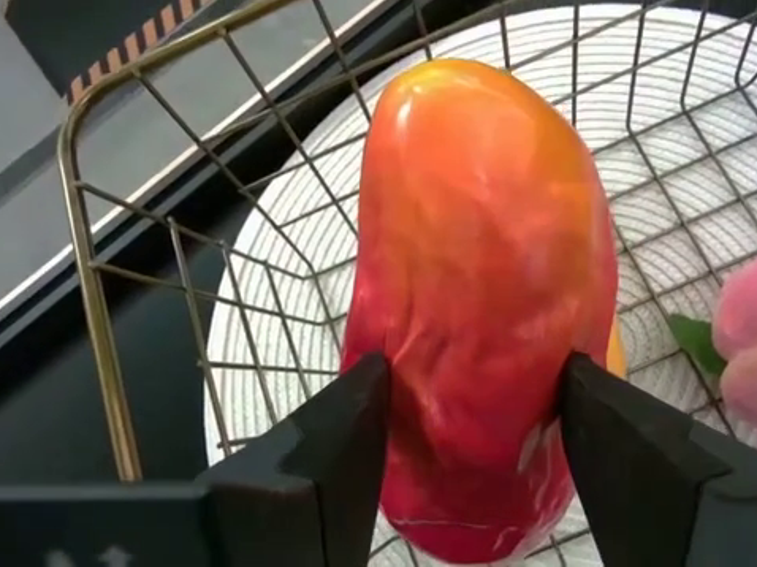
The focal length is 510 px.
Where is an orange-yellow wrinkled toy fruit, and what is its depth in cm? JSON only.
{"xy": [483, 292], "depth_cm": 9.1}
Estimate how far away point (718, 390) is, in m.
0.217
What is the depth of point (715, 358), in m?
0.219
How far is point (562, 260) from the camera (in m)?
0.093
